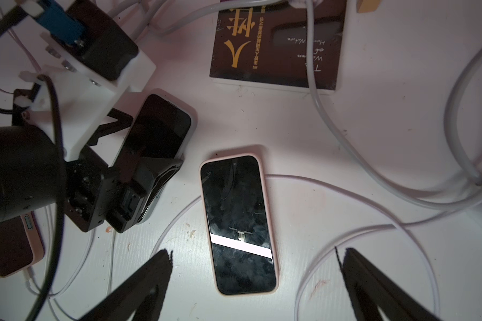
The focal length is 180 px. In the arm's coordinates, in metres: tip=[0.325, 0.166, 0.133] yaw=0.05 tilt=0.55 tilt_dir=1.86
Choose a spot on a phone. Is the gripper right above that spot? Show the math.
Phone: pixel (234, 197)
Spot straight below the gripper: (268, 212)
Gap right in the image ≈ -0.038 m
Gap up in the image ≈ 0.015 m
Image right, in the arm's axes = (cos(yaw), sin(yaw)) = (cos(0.05), sin(0.05)) = (0.999, 0.050)
Image up, in the arm's axes = (-sin(yaw), cos(yaw)) = (-0.050, 0.999)
Move = gap right × image right + gap up × image up = -0.038 × (0.999, 0.050) + 0.015 × (-0.050, 0.999) = (-0.039, 0.013) m
New position = tip + move = (0.325, 0.166) + (-0.039, 0.013) = (0.286, 0.179) m
Distance to move = √((-0.039)² + 0.013²) = 0.041 m
Lined up (within 0.02 m)? 0.041 ≥ 0.02, so no
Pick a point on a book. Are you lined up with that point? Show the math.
Book: pixel (259, 47)
Spot straight below the gripper: (268, 212)
Gap right in the image ≈ -0.009 m
Gap up in the image ≈ 0.177 m
Image right, in the arm's axes = (cos(yaw), sin(yaw)) = (cos(0.05), sin(0.05)) = (0.999, 0.050)
Image up, in the arm's axes = (-sin(yaw), cos(yaw)) = (-0.050, 0.999)
Move = gap right × image right + gap up × image up = -0.009 × (0.999, 0.050) + 0.177 × (-0.050, 0.999) = (-0.018, 0.176) m
New position = tip + move = (0.325, 0.166) + (-0.018, 0.176) = (0.307, 0.342) m
Distance to move = √((-0.018)² + 0.176²) = 0.177 m
Lined up (within 0.02 m)? 0.177 ≥ 0.02, so no
